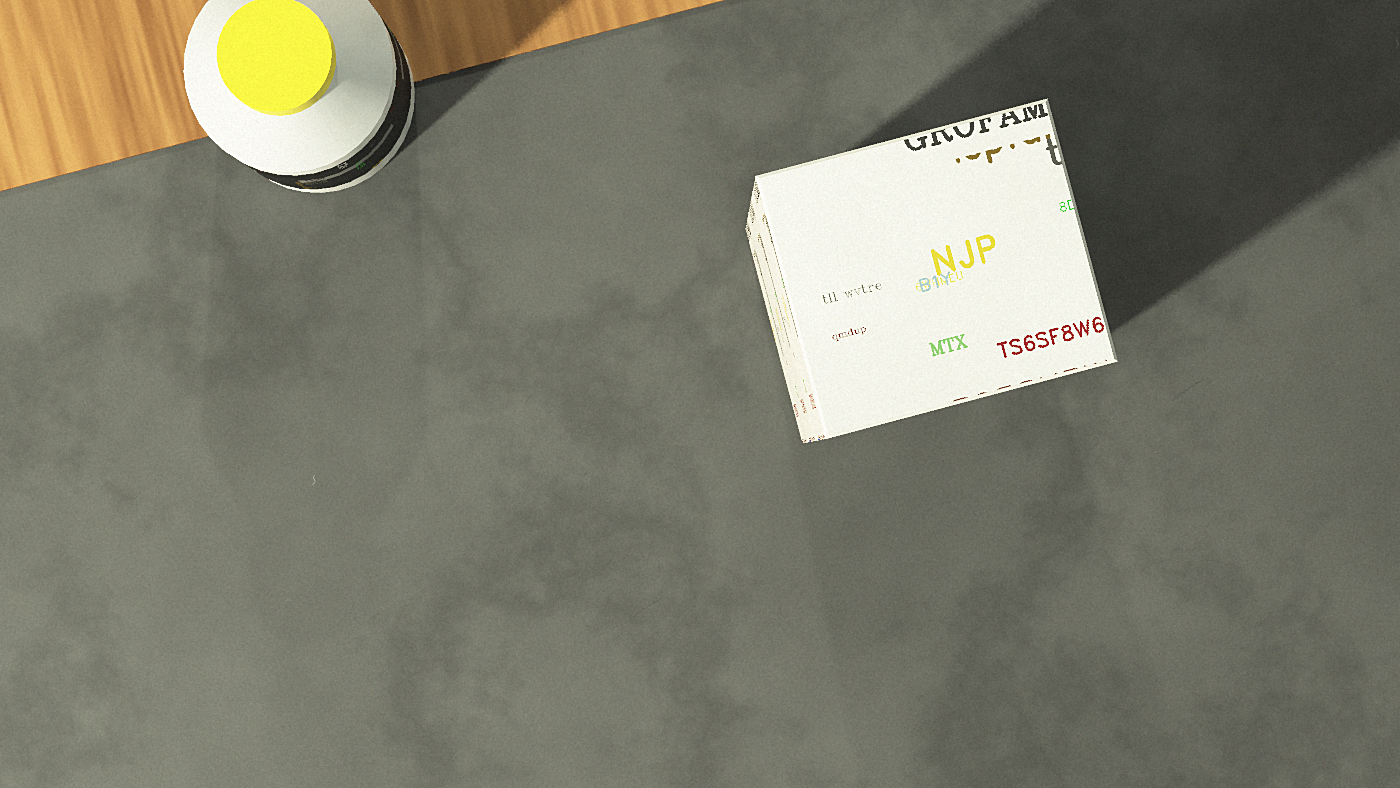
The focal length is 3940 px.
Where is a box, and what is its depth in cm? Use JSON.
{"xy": [926, 272], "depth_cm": 93.1}
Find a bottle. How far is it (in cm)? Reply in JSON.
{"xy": [300, 88], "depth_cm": 102.7}
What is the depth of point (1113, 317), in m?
1.15
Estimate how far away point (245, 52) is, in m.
1.03
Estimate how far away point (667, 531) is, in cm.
114.4
